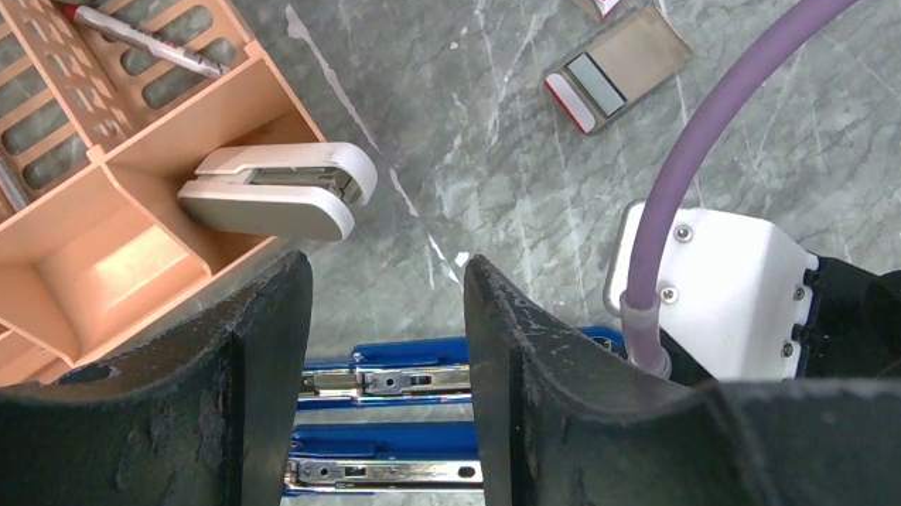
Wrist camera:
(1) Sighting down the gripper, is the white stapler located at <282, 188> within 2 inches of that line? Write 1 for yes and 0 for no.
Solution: 0
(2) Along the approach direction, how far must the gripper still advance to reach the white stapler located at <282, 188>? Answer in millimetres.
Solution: approximately 90 millimetres
